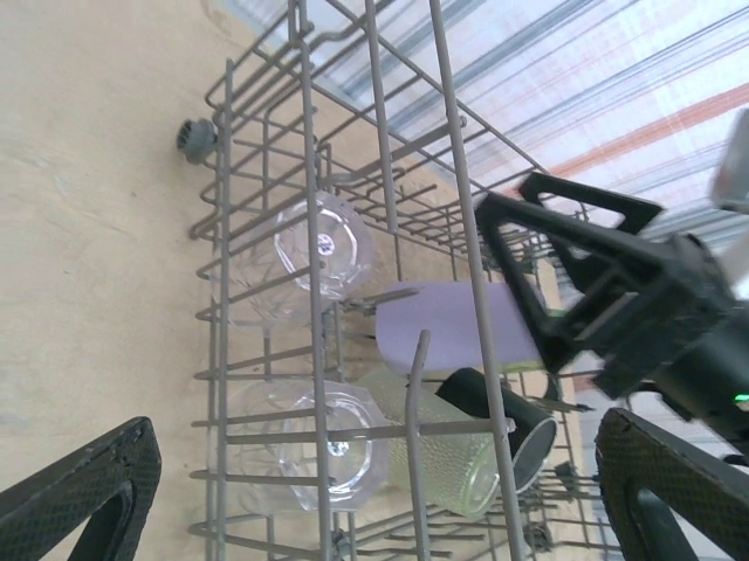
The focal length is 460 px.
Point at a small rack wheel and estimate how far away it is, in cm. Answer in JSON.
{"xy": [196, 137], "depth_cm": 34.1}
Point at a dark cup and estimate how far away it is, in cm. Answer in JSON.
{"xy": [464, 390], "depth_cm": 44.3}
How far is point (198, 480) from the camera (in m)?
0.307
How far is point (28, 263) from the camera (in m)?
0.270
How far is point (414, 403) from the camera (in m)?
0.176
